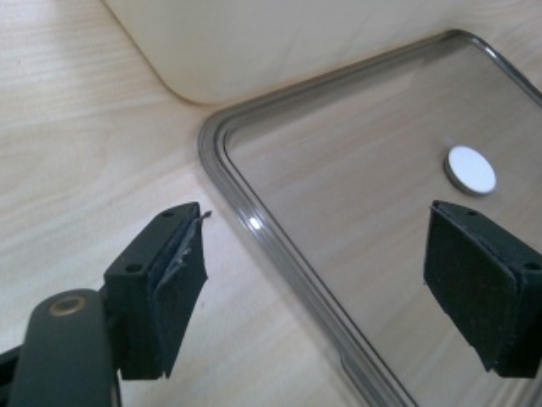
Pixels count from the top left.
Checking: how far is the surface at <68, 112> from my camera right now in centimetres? Approx. 17.2 centimeters
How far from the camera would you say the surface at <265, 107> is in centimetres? Approx. 21.1 centimeters
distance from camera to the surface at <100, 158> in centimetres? Approx. 16.6 centimeters
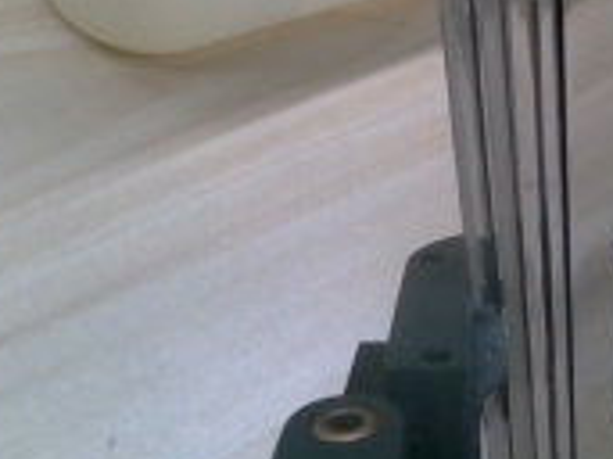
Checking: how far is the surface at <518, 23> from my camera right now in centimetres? Approx. 7.1 centimeters
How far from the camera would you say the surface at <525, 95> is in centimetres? Approx. 7.4 centimeters
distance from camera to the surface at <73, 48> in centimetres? Approx. 22.2 centimeters
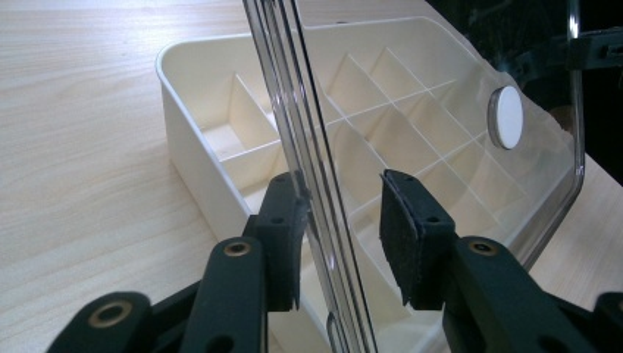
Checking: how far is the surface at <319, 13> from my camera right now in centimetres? Approx. 41.2 centimeters
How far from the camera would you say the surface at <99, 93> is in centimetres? Approx. 22.9 centimeters
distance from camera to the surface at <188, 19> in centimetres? Approx. 30.7 centimeters
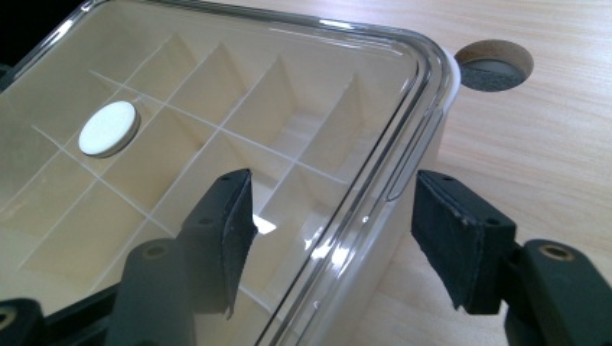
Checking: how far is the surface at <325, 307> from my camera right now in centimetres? Approx. 9.2 centimeters
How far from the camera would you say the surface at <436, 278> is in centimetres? Approx. 15.8 centimeters
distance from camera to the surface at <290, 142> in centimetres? Approx. 22.5 centimeters
